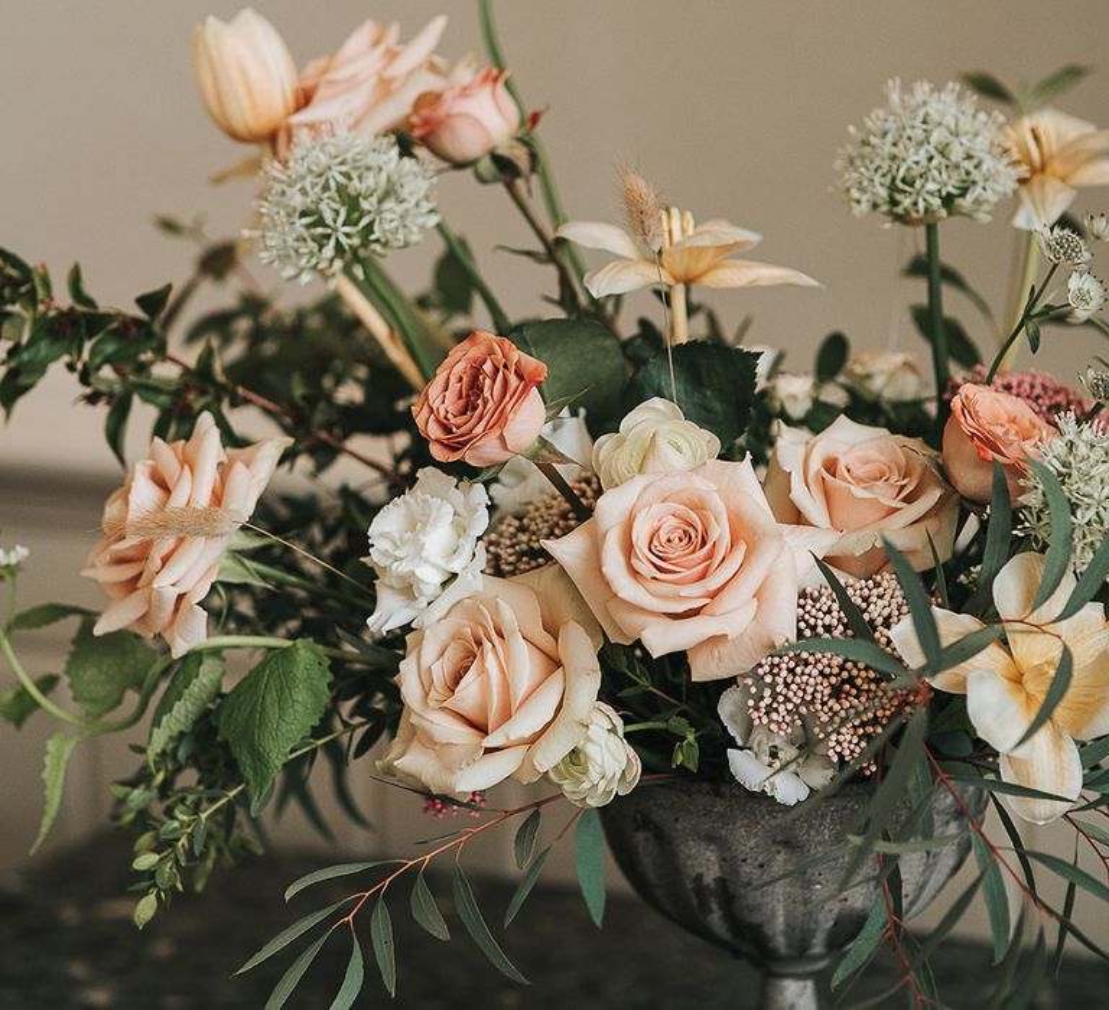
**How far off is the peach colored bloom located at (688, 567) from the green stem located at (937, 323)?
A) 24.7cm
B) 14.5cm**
A) 24.7cm

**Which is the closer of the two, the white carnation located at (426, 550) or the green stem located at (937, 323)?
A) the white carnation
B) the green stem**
A) the white carnation

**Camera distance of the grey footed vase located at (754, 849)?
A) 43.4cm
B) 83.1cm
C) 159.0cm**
B) 83.1cm

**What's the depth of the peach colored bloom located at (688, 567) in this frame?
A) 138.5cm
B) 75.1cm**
B) 75.1cm

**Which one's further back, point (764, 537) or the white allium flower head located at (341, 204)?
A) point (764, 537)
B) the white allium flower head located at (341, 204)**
B) the white allium flower head located at (341, 204)

